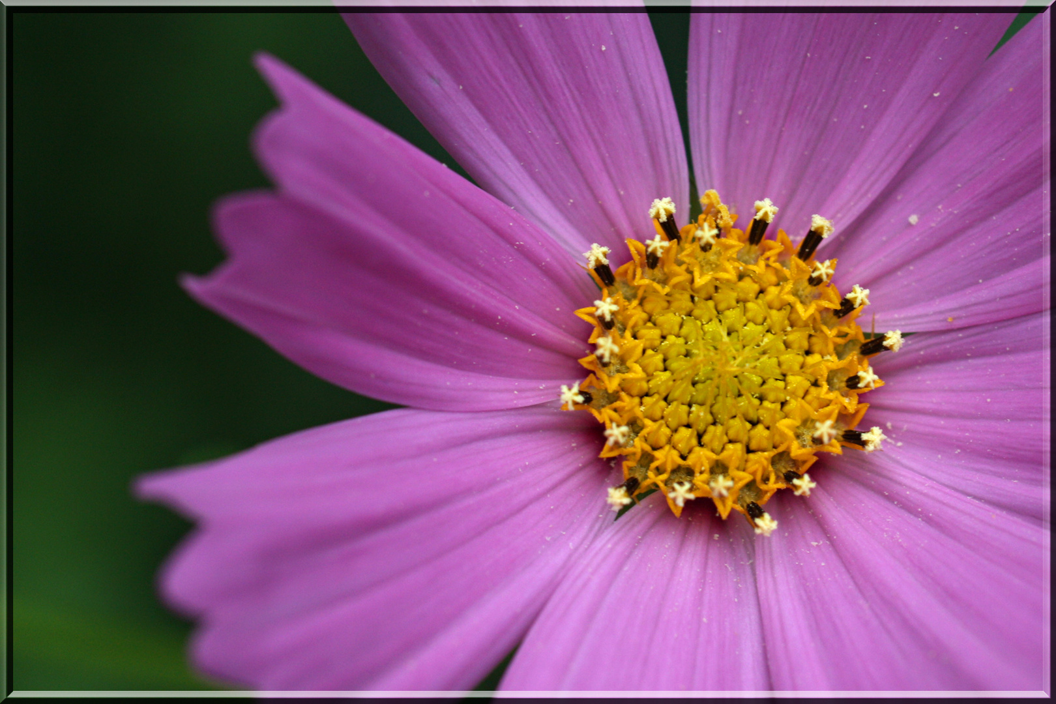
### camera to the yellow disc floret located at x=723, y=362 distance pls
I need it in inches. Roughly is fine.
The yellow disc floret located at x=723, y=362 sits about 2 in away.

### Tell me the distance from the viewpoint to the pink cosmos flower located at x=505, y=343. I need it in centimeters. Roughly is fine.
The pink cosmos flower located at x=505, y=343 sits about 5 cm away.

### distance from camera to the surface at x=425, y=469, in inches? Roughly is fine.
Roughly 2 in from the viewpoint.

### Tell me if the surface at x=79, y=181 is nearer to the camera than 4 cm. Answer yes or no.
no

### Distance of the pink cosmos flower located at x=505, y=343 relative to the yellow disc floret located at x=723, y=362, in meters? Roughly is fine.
Approximately 0.01 m.

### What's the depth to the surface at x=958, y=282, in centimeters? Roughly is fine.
Approximately 6 cm.

